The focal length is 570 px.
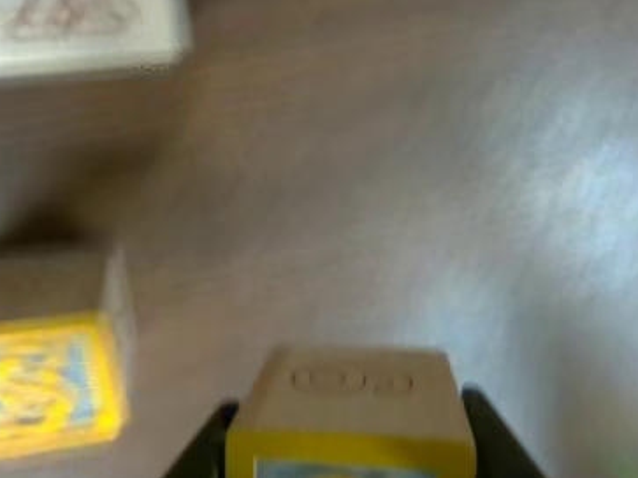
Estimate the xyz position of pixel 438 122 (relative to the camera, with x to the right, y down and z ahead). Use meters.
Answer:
(0.029, -0.029, 0.139)

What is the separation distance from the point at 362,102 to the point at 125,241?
0.212ft

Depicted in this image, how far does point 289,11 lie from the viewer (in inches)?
4.72

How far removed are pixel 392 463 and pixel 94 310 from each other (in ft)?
0.23

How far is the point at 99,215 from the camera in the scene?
13.2 cm

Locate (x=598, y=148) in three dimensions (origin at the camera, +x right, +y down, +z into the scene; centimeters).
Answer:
(7.6, -2.5, 15.2)

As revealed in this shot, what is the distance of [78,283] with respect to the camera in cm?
12.2

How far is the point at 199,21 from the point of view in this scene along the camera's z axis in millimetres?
117

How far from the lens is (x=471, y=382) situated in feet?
0.60

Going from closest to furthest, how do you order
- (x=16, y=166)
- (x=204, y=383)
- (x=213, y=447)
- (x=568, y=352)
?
(x=213, y=447) < (x=16, y=166) < (x=204, y=383) < (x=568, y=352)

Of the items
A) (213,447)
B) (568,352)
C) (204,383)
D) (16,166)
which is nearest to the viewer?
(213,447)

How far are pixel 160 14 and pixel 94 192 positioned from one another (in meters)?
0.06

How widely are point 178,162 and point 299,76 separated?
34mm

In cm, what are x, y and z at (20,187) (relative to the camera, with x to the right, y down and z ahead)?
(-6.5, -1.1, 12.5)

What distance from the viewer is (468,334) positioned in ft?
0.57

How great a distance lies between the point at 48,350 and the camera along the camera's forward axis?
109 mm

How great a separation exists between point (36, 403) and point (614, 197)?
15.5cm

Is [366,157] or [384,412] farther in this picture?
[366,157]

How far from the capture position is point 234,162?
13.3 cm

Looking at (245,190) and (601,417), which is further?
(601,417)

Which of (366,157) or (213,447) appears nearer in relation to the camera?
(213,447)

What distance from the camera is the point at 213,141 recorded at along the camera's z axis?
0.13 meters

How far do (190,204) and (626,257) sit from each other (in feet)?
0.43
